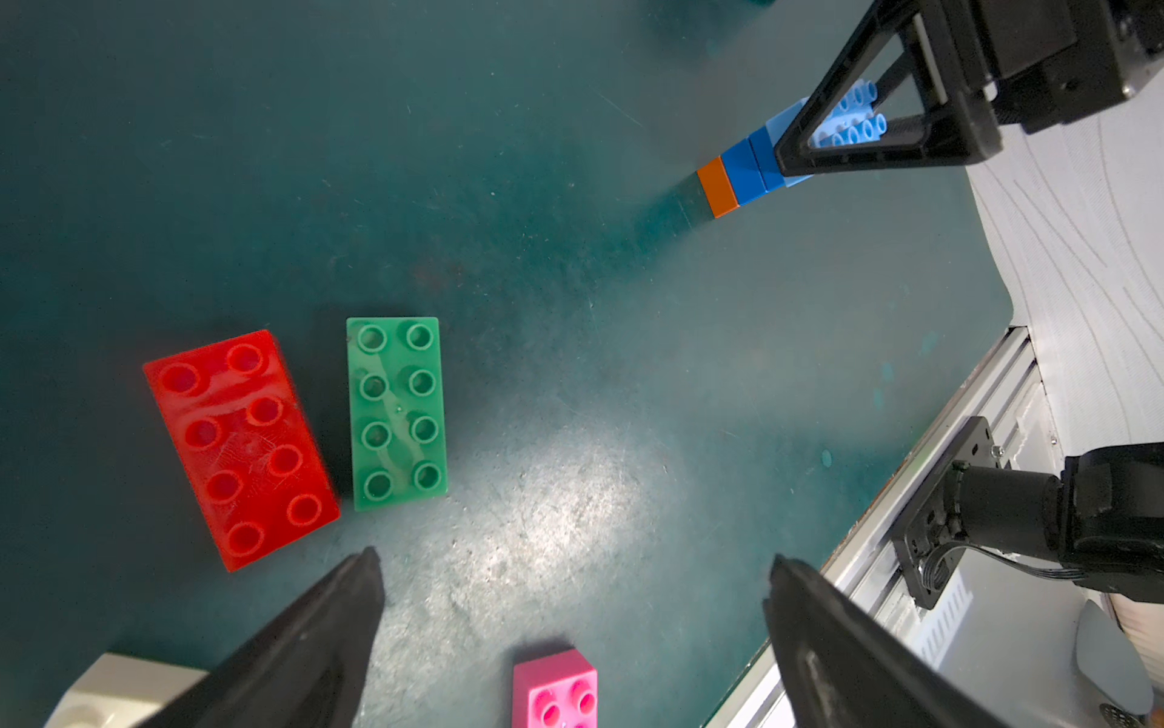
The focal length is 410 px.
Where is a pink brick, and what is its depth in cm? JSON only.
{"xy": [555, 690], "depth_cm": 16.1}
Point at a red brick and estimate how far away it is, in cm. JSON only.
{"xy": [242, 446], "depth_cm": 12.5}
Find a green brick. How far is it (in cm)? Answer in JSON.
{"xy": [396, 410], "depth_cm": 14.5}
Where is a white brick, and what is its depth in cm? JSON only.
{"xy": [120, 690], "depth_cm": 11.2}
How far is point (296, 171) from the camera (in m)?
0.155
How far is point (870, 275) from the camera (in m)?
0.340
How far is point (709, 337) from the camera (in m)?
0.246
